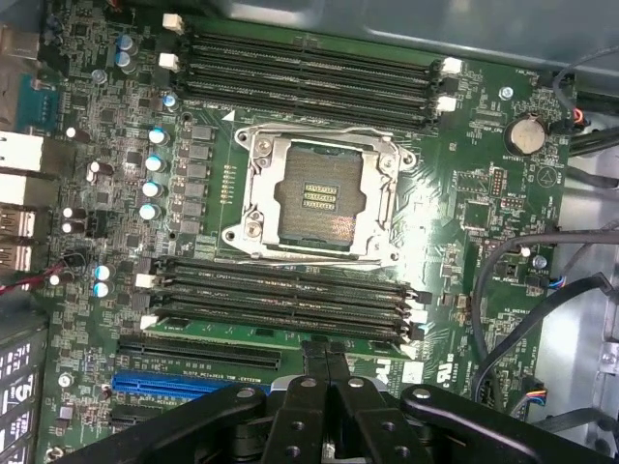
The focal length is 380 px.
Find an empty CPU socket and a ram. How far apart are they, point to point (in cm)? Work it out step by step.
Empty CPU socket: pixel (319, 199), depth ≈ 21.4 cm
Ram: pixel (280, 330), depth ≈ 21.5 cm
Gap across the image ≈ 7.7 cm
Depth gap = 21.5 - 21.4 = 0.1 cm
Total distance = √(gap across the image² + depth gap²) = √(7.7² + 0.1²) = 7.7 cm
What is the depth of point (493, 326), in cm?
22.5
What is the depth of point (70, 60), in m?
0.207
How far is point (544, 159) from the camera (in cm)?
22.3
